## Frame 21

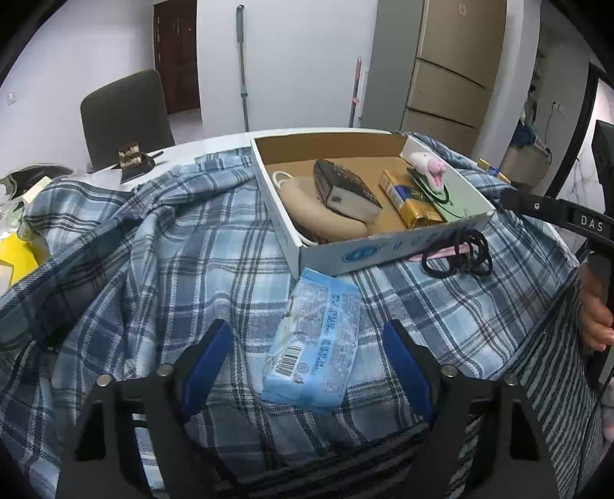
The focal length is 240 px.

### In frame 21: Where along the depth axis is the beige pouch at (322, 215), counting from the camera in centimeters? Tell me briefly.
Looks like 16.7 cm.

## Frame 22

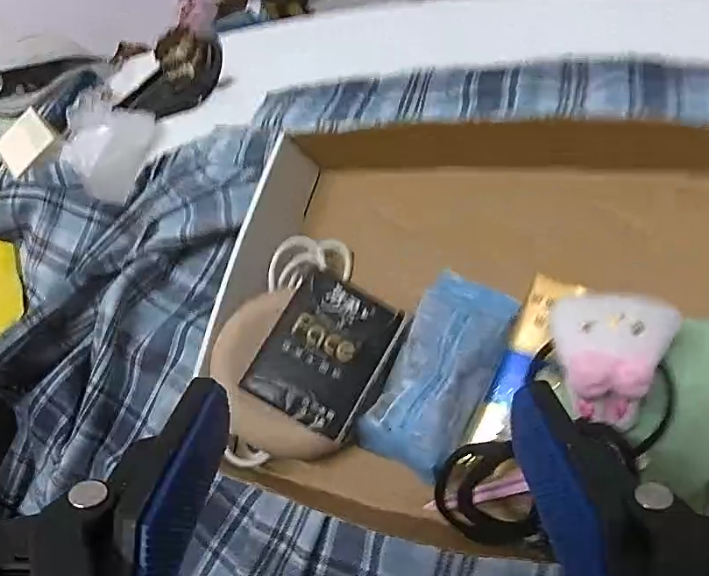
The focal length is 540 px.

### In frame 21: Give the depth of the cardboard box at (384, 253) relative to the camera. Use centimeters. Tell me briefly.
Estimated at 17.7 cm.

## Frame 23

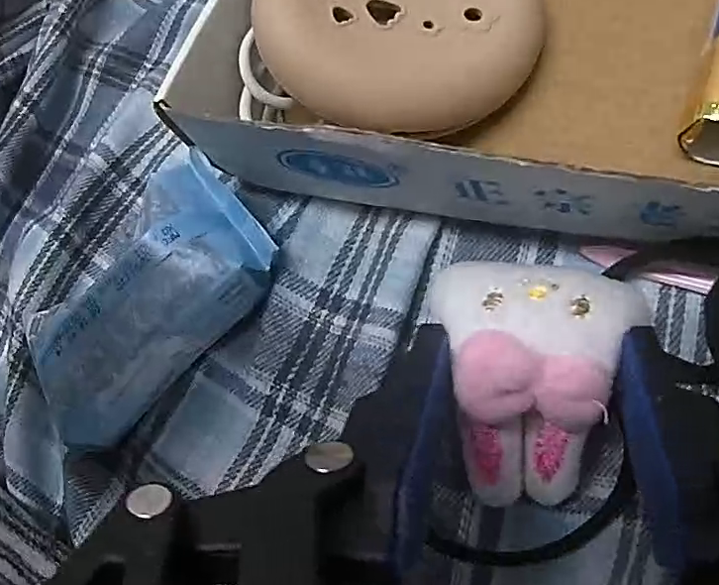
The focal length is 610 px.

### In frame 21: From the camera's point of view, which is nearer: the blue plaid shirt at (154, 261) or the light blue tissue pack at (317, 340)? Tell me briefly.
Going with the light blue tissue pack.

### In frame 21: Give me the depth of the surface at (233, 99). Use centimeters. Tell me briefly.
Approximately 103.2 cm.

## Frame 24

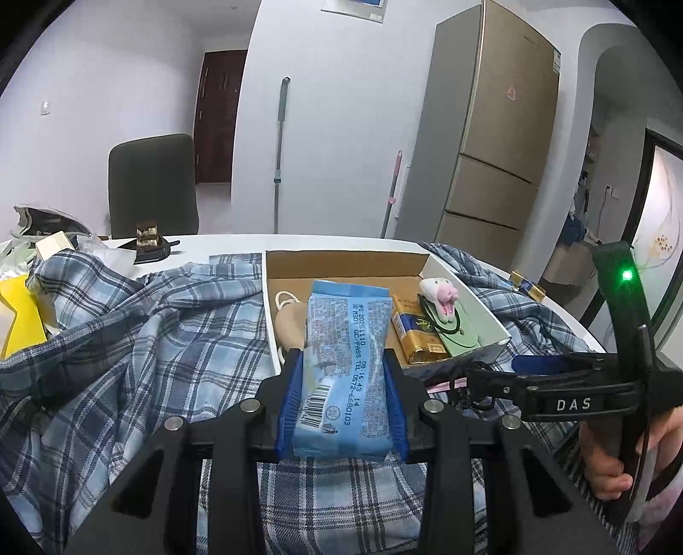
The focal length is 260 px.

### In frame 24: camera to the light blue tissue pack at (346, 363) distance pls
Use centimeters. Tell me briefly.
Maybe 10.5 cm.

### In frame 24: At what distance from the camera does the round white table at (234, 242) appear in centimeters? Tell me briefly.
Estimated at 41.0 cm.

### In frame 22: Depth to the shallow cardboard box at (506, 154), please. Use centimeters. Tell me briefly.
Around 25.8 cm.

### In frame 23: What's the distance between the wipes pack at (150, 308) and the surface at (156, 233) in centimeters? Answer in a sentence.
It's about 1.8 cm.

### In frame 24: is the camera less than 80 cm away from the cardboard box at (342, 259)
Yep

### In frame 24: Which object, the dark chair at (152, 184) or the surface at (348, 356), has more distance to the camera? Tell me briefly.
Farther: the dark chair at (152, 184)

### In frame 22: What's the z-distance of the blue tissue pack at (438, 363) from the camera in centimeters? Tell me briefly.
Looks like 22.1 cm.

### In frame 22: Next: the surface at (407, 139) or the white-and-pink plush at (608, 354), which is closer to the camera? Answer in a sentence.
The white-and-pink plush at (608, 354) is nearer the lens.

